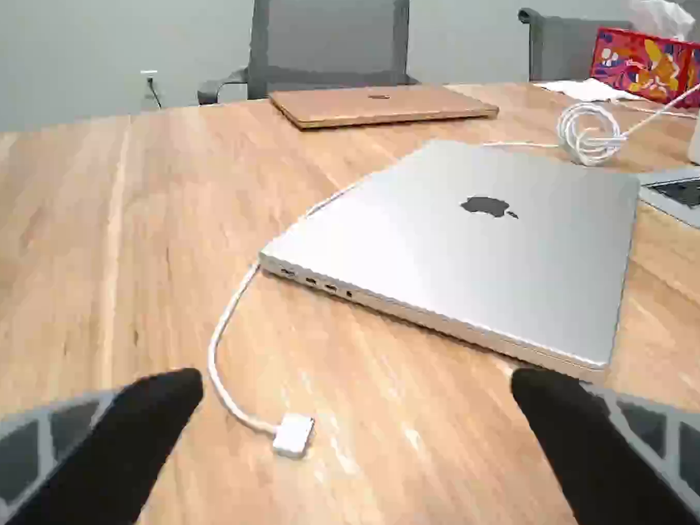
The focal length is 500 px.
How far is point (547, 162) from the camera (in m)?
0.51
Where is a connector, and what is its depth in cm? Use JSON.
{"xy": [297, 427], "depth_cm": 21.6}
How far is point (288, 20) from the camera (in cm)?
140.9
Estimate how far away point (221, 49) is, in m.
2.28
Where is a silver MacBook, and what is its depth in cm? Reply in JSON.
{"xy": [499, 249], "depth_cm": 34.1}
